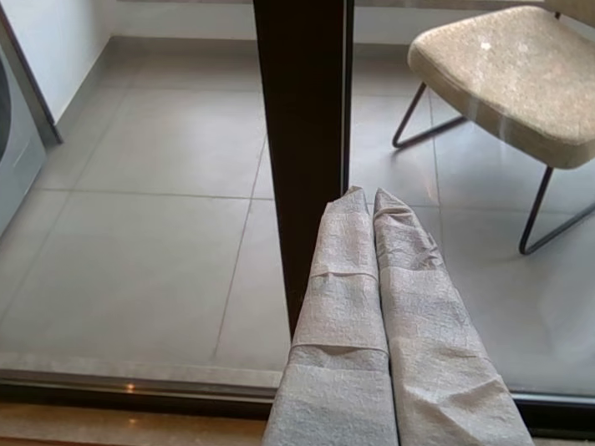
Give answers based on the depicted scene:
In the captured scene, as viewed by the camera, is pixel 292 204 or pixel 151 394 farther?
pixel 151 394

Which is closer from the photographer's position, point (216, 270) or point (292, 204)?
point (292, 204)

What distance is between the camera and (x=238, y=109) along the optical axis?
6.509 ft

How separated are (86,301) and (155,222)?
308 millimetres

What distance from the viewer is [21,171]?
169.0 cm

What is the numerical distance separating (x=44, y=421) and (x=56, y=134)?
3.241 feet

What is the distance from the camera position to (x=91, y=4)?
2.040 metres

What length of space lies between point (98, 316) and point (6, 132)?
1.997 ft

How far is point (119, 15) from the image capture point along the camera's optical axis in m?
2.129

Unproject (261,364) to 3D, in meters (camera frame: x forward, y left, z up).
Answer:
(1.304, 0.082, -0.342)

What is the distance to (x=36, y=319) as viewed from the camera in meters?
1.454

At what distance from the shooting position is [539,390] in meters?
1.176

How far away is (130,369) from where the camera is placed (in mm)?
1315

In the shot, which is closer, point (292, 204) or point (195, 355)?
point (292, 204)

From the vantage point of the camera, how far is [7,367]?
1.331 metres

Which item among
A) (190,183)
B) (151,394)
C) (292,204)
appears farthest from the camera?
(190,183)

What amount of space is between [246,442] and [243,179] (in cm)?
82.1

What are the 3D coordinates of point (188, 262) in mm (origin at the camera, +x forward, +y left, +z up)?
(1542, 297, -114)

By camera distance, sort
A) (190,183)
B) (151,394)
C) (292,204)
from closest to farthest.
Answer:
(292,204), (151,394), (190,183)

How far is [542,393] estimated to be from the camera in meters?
1.174

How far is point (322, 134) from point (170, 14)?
1.685m

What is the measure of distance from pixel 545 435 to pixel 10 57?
67.66 inches

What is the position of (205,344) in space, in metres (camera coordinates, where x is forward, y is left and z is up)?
(1.355, 0.220, -0.303)
